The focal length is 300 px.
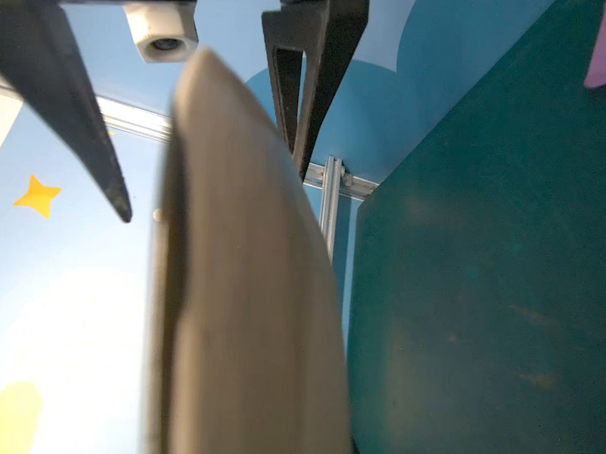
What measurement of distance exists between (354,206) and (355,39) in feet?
1.86

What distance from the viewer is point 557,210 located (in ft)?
0.86

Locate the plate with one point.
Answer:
[242,298]

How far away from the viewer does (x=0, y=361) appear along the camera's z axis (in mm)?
428

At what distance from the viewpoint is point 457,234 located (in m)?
0.36

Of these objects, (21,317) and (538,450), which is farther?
(21,317)

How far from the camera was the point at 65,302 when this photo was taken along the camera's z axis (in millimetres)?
482

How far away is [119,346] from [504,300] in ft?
1.79

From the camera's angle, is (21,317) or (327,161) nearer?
(21,317)

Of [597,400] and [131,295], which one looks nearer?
[597,400]

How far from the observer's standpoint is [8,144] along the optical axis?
549 millimetres

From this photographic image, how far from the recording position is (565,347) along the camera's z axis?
0.726 feet

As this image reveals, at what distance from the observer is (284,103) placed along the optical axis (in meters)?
0.16

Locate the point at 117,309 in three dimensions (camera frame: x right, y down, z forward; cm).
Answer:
(-31.4, 13.1, 50.0)

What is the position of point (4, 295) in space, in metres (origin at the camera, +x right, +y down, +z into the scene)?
(-0.463, 0.100, 0.461)

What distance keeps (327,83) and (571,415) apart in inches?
10.49

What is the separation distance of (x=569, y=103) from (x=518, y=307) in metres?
0.17

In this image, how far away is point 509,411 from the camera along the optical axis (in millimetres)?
245
